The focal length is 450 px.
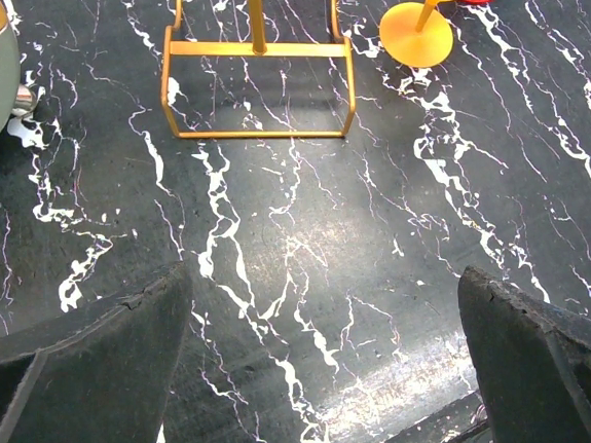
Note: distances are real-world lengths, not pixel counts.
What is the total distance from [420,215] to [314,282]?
0.366 ft

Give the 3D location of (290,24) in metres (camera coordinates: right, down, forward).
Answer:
(-0.004, -0.191, 0.430)

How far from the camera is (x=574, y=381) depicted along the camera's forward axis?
7.5 centimetres

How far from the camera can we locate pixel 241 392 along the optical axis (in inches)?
13.61

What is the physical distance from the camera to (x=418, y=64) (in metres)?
0.423

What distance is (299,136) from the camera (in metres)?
0.398

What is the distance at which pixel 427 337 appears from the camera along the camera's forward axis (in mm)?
359

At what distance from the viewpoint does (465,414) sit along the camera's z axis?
0.348m

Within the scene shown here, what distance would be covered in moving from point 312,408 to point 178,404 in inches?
4.02

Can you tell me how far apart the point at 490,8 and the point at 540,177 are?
0.617 feet

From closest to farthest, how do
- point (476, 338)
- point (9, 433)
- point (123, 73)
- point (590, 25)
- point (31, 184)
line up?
point (9, 433) < point (476, 338) < point (31, 184) < point (123, 73) < point (590, 25)

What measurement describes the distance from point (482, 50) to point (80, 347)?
0.458 meters

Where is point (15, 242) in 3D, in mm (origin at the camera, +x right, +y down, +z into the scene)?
(-221, 16, 369)

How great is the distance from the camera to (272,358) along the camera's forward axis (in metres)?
0.352

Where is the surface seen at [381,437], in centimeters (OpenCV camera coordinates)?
(6.8, 16.8, 34.0)

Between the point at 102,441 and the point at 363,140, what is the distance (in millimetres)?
345

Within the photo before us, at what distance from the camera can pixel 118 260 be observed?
368mm

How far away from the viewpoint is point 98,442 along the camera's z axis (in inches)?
3.67

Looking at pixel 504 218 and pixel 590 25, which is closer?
pixel 504 218

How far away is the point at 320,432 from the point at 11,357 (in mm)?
307

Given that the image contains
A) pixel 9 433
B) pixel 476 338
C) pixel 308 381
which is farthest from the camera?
pixel 308 381

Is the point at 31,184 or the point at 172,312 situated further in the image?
the point at 31,184

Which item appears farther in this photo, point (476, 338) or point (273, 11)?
point (273, 11)
